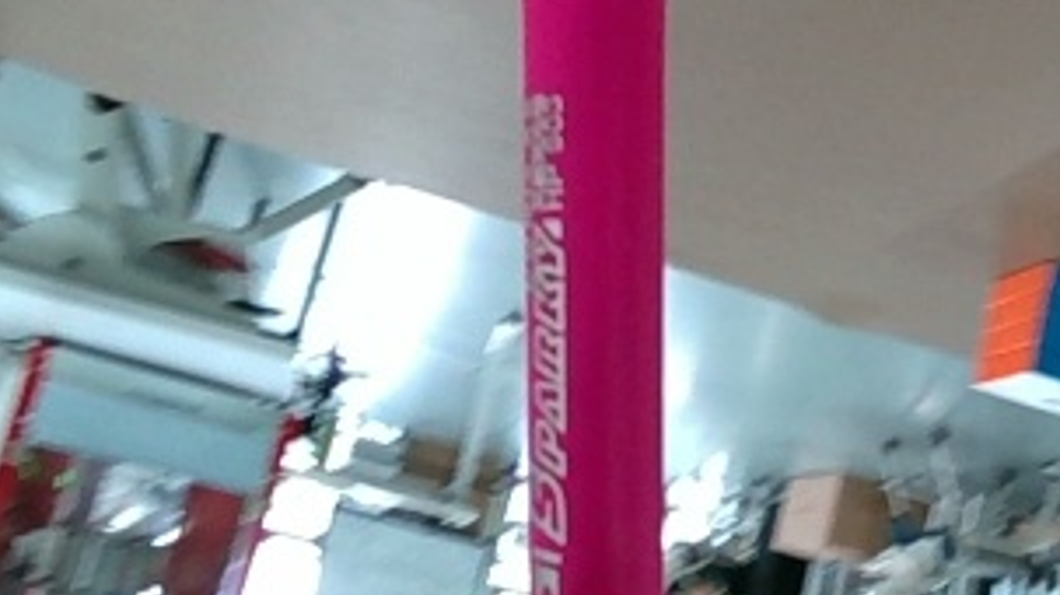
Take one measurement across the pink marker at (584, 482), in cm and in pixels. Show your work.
Actual size ≈ 1.3 cm
Edge pixels: (529, 482), (659, 482)
Size in pixels = 659 - 529 = 130 px
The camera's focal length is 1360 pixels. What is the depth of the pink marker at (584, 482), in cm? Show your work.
Depth = focal length · actual size / size in pixels = 1360 · 1.3 / 130 = 13.6 cm
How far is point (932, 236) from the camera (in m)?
0.667
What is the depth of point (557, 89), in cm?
12.8
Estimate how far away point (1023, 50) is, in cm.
46.6
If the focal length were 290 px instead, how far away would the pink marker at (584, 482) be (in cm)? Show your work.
Depth = focal length · actual size / size in pixels = 290 · 1.3 / 130 = 2.9 cm
